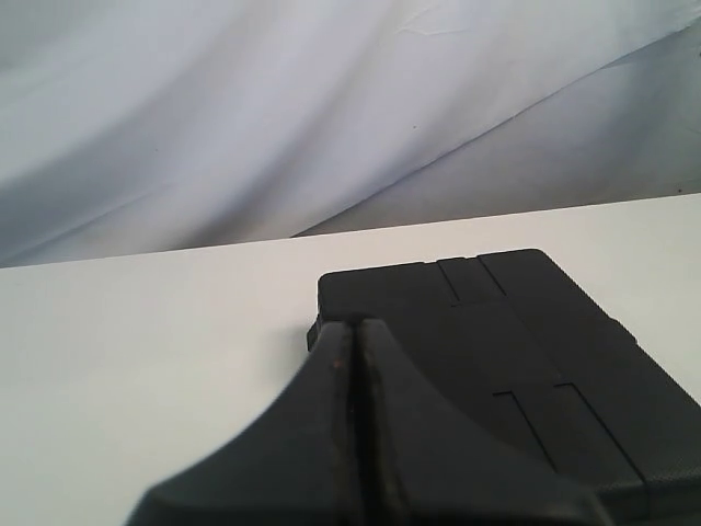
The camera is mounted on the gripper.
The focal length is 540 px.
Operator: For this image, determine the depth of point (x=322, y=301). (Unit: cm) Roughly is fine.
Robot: ~45 cm.
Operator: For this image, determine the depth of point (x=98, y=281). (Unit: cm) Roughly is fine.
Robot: ~65 cm.
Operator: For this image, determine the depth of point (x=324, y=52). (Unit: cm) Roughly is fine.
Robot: ~86 cm.
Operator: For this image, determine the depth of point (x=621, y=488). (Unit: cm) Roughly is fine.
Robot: ~27 cm.
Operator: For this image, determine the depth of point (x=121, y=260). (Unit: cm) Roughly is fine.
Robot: ~70 cm.
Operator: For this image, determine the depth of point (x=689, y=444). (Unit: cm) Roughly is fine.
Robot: ~29 cm.
